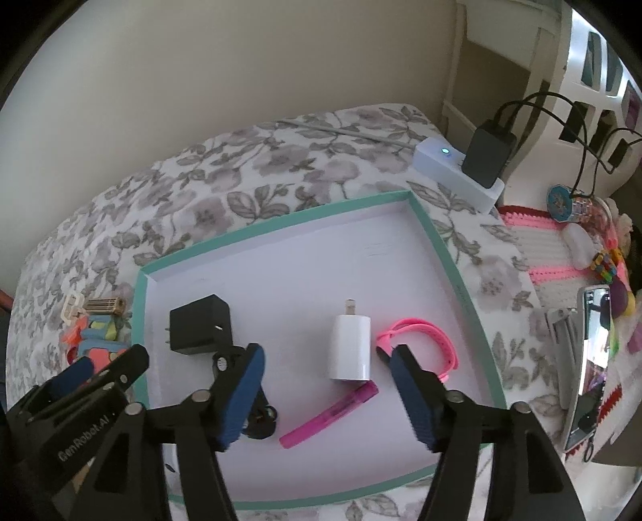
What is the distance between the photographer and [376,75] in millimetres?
322

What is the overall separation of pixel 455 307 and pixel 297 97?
416mm

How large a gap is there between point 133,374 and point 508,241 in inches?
14.06

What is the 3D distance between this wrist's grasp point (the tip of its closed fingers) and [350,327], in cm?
3.0

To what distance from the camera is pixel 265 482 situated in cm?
14.7

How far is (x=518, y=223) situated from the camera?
0.788ft

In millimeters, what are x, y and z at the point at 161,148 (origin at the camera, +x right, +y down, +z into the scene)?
(-322, -264, 354)

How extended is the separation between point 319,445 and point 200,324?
0.435ft

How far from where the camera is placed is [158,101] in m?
0.274

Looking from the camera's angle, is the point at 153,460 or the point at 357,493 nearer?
the point at 153,460

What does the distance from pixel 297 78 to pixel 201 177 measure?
0.238m

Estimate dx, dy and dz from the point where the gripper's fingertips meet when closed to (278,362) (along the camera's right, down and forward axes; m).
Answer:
(-0.039, 0.028, 0.060)

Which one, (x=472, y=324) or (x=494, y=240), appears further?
(x=494, y=240)

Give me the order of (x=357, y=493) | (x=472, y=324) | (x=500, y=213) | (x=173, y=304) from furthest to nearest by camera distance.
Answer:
1. (x=500, y=213)
2. (x=173, y=304)
3. (x=472, y=324)
4. (x=357, y=493)

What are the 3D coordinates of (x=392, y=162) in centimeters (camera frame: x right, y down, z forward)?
(8.5, -15.1, 27.7)

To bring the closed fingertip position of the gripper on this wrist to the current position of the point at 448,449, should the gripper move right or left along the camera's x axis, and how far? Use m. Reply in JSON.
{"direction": "right", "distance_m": 0.032}

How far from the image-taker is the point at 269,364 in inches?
7.44

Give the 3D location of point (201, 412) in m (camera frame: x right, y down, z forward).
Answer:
(-0.040, 0.042, 0.064)

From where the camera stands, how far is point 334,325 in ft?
0.516

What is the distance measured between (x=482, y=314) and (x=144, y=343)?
32.2 cm

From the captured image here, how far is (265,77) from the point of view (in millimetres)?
301

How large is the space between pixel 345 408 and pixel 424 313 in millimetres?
101

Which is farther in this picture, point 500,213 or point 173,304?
point 500,213

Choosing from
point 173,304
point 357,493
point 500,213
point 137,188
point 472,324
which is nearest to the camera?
point 357,493

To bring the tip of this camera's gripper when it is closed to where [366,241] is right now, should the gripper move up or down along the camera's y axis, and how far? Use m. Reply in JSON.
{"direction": "up", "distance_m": 0.076}

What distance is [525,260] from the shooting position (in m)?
0.221

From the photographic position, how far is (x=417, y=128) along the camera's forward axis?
0.313 metres
